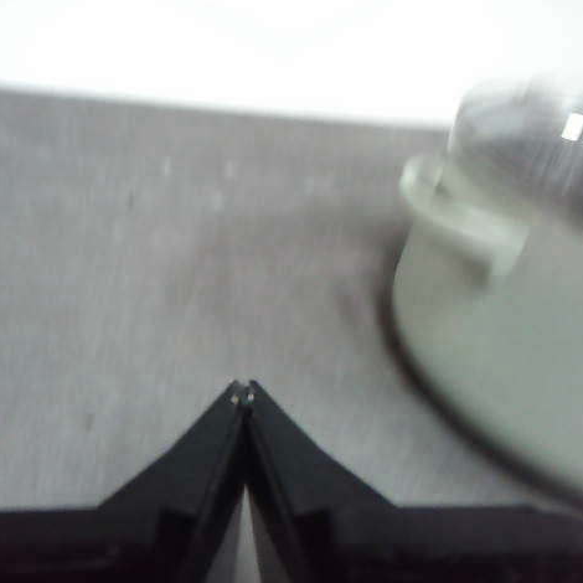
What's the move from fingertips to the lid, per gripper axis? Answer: right 20.3 centimetres, up 3.1 centimetres, forward 26.0 centimetres
